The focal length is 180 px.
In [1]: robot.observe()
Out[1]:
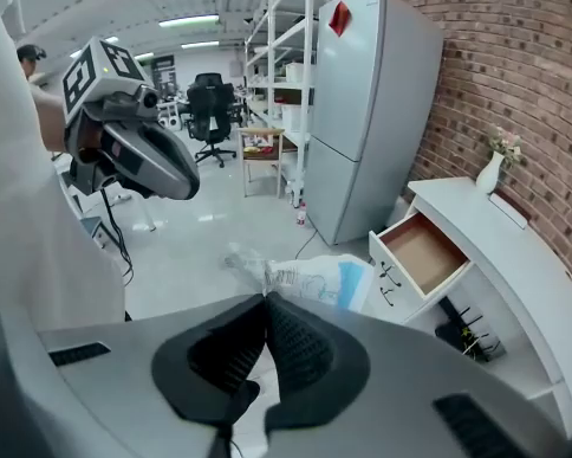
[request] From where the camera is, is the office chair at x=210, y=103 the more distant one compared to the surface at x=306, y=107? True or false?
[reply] true
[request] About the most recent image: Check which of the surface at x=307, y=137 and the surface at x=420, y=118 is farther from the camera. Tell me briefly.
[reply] Probably the surface at x=307, y=137.
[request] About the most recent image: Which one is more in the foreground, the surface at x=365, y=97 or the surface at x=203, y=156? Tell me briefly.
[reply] The surface at x=365, y=97, it seems.
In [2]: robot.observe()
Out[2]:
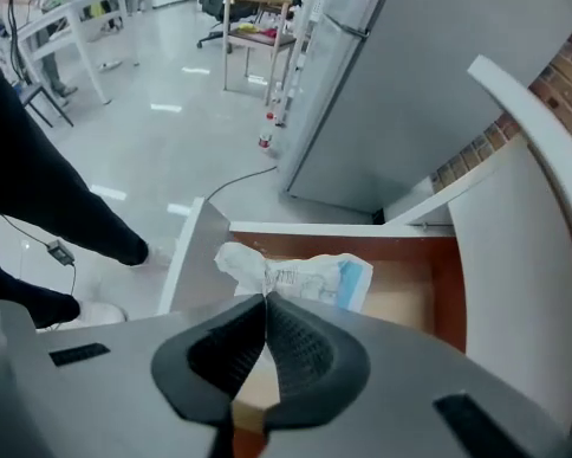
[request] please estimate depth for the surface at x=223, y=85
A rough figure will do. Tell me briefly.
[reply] The camera is 1.1 m from the surface at x=223, y=85.
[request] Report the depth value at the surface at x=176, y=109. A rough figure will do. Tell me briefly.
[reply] Close to 0.9 m.
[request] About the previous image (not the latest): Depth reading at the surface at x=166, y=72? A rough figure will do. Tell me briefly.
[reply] The camera is 3.5 m from the surface at x=166, y=72.
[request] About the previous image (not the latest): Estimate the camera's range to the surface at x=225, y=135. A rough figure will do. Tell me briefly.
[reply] That's 2.2 m.
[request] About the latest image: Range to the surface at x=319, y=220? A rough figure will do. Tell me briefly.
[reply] Its depth is about 0.9 m.
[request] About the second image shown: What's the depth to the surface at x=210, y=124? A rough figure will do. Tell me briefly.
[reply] 1.0 m or so.
